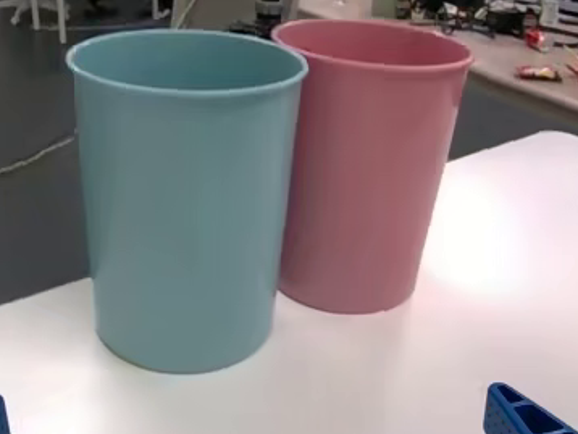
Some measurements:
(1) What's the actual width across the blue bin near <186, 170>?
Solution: 5.6 inches
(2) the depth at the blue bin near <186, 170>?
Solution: 15.5 inches
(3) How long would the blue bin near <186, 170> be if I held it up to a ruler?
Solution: 10.5 inches
